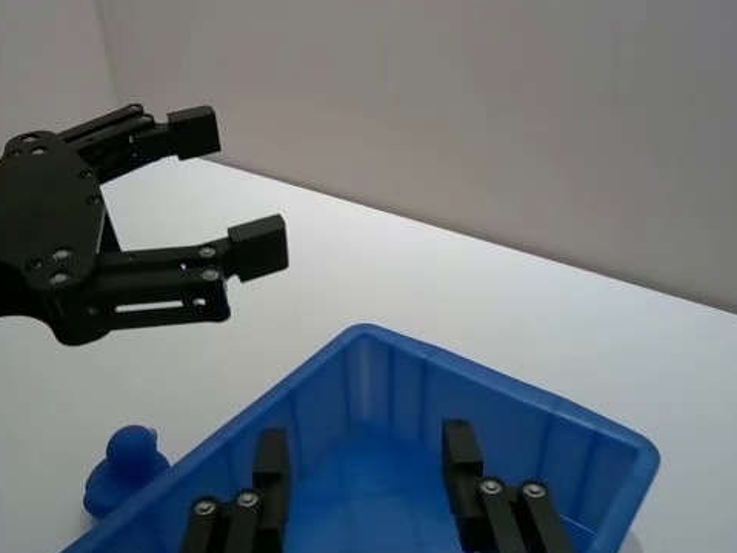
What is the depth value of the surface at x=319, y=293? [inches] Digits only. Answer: 20.8
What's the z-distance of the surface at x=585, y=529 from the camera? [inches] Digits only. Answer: 12.4
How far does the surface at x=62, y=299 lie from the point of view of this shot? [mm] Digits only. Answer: 173
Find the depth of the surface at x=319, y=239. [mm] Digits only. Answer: 607
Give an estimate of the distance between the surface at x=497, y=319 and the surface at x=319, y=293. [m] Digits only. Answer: 0.153
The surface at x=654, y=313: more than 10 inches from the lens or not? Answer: Yes.
